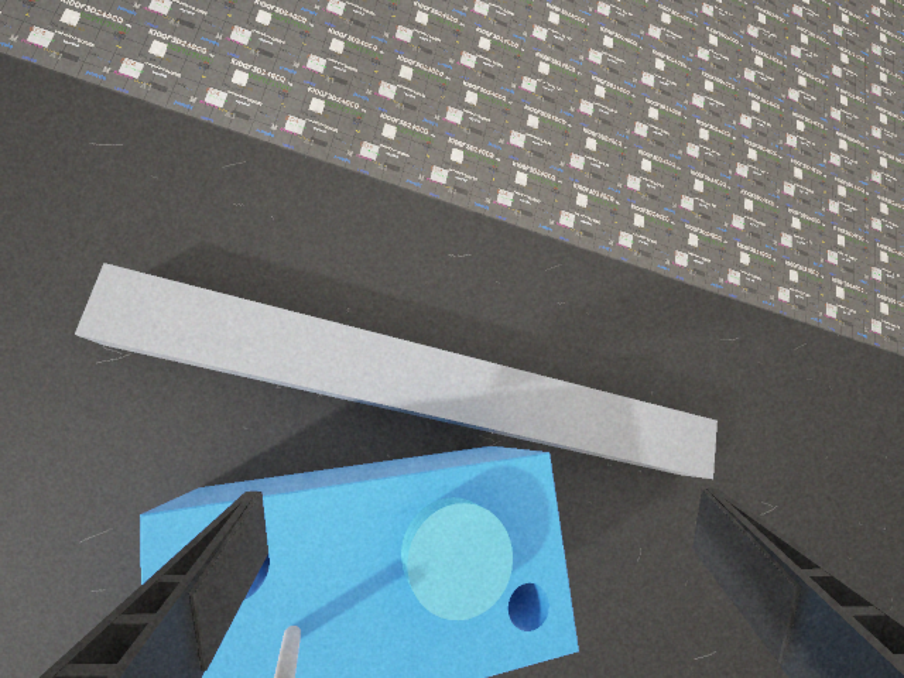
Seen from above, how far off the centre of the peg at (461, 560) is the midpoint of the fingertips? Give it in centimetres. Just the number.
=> 1.5
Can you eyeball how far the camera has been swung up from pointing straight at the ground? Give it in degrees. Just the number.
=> 18
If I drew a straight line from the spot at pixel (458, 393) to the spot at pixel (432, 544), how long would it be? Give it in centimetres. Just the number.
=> 7.4
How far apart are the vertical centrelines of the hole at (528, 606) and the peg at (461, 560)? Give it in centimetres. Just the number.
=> 3.2
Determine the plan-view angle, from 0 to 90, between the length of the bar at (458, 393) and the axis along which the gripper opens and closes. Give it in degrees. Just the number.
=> 12
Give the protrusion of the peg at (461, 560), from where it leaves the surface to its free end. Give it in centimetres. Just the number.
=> 1.2
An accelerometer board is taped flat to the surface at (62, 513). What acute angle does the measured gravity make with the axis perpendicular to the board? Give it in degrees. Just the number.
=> 0
